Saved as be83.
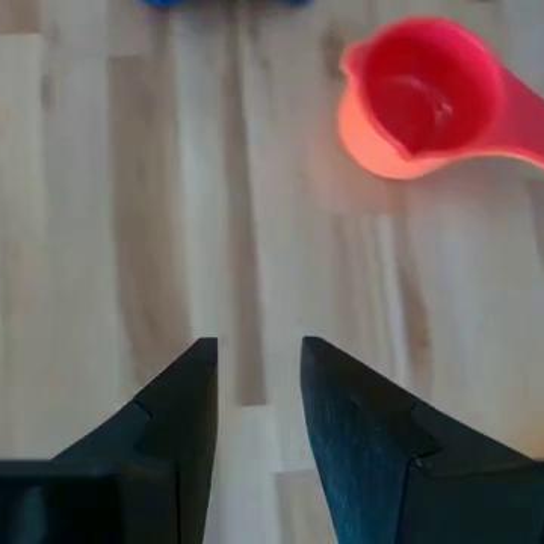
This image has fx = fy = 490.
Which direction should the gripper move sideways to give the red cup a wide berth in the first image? left
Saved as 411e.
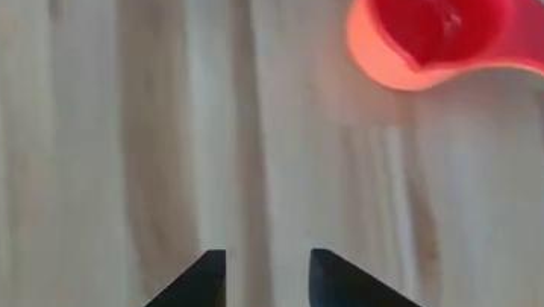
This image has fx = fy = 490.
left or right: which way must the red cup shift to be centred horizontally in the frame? left
